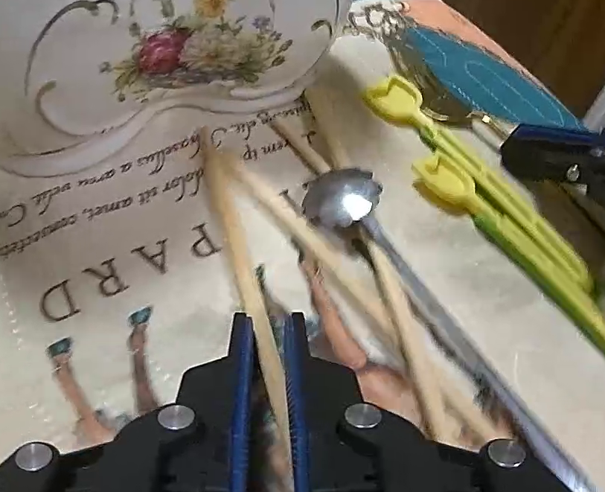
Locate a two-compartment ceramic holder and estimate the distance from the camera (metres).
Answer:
[120,5], 0.107 metres

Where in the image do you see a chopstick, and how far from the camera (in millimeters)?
(239, 237), 149 millimeters

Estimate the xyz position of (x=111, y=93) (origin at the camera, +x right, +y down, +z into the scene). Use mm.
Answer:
(-61, -49, 132)

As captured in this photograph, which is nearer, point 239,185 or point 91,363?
point 91,363

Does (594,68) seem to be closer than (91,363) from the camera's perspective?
No

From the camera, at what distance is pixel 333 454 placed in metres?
0.073

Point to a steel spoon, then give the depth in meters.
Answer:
[340, 199], 0.153 meters

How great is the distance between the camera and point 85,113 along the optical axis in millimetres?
130

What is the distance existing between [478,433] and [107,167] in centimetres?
15.5

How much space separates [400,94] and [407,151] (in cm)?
3.6

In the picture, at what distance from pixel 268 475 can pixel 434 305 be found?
0.249 ft

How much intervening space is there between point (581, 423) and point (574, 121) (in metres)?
0.174

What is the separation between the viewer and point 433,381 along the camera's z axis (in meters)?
0.130

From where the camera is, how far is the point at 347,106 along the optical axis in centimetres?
19.7

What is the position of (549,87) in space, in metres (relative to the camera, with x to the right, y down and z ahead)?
(0.312, -0.190, 0.487)

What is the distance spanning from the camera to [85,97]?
124 mm

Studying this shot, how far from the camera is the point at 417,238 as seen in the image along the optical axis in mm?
162

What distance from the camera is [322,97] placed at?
19.7 centimetres

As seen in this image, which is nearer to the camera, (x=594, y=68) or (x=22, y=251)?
(x=22, y=251)

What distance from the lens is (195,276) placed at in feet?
0.456
